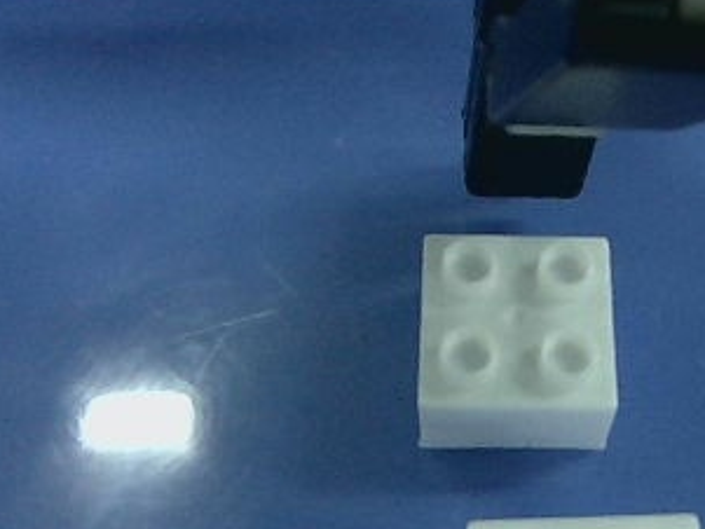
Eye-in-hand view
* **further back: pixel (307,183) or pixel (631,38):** pixel (307,183)
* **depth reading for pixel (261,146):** 8.8 in
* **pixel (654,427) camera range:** 7.4 in
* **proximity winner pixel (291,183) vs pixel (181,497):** pixel (181,497)
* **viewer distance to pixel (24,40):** 9.5 in
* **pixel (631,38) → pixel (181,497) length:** 4.9 in
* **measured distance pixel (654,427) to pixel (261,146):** 3.8 in
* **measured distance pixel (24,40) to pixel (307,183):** 2.8 in
